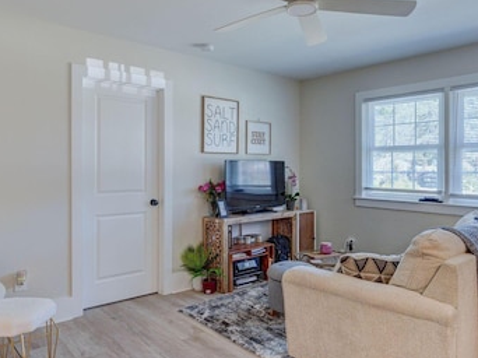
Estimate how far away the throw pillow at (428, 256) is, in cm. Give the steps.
Edge pixels: (393, 285), (452, 233)
Physical size ≈ 36.8 cm
Size in the image = √((452 - 393)² + (285 - 233)²) = 79 px
Focal length ≈ 380 px
Depth = focal length × physical size / size in the image = 380 × 36.8 / 79 = 177.0 cm
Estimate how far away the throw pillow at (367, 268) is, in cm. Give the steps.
Edge pixels: (335, 264), (396, 269)
Physical size ≈ 32.8 cm
Size in the image = √((396 - 335)² + (269 - 264)²) = 61 px
Depth = focal length × physical size / size in the image = 380 × 32.8 / 61 = 204.3 cm
